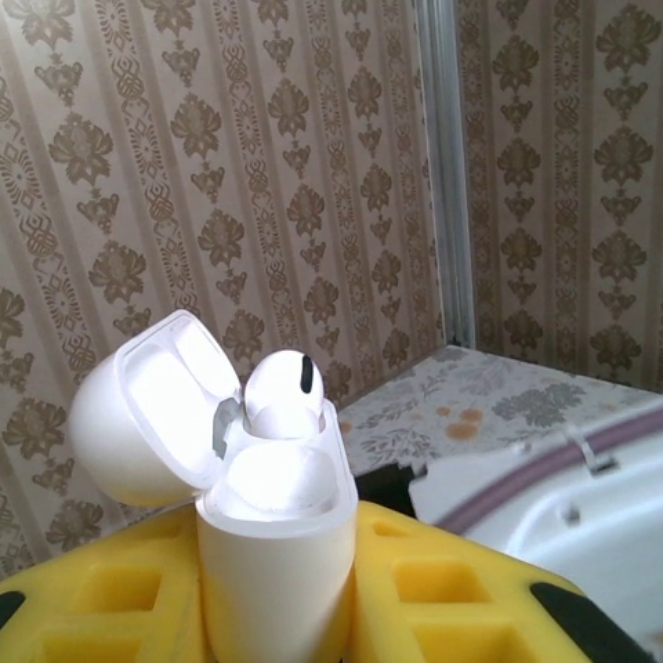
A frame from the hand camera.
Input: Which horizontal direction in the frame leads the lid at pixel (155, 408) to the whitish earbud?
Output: right
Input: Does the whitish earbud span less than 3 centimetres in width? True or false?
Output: true
